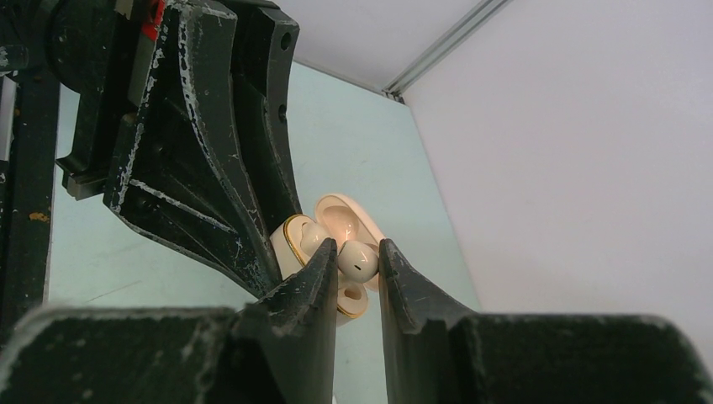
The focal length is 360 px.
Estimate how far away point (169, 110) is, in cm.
13.6
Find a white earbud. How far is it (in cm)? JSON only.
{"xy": [357, 260], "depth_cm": 14.1}
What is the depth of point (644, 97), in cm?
59.1
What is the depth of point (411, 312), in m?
0.076
